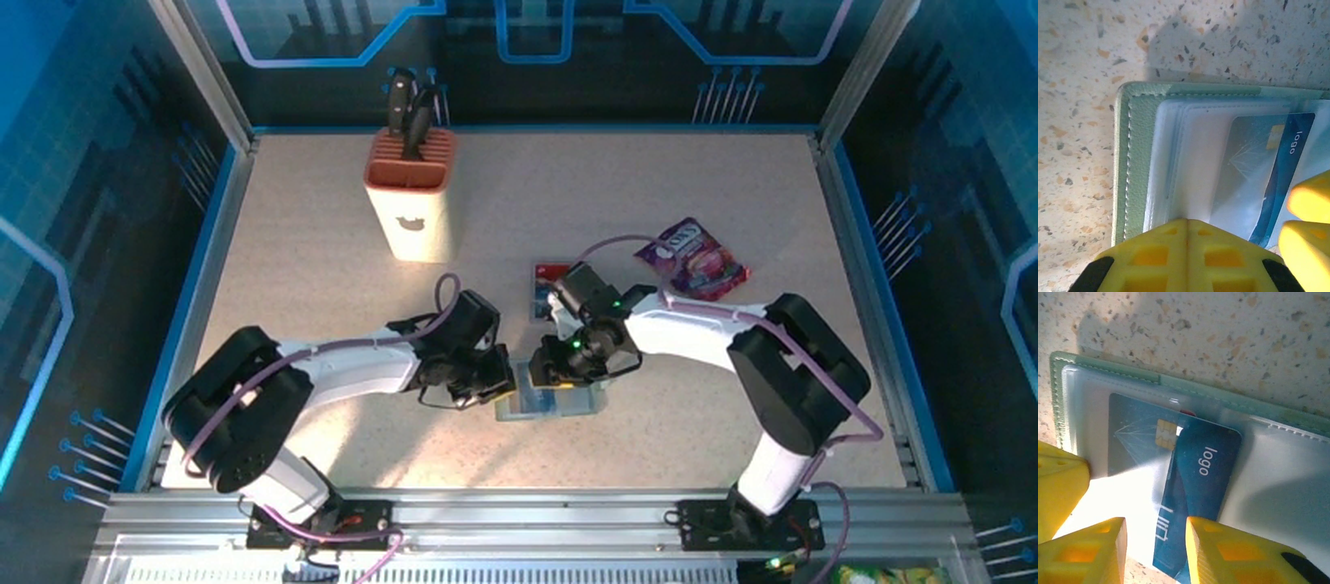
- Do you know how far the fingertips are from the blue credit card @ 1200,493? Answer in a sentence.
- The distance separating the blue credit card @ 1200,493 from the fingertips is 22 mm.
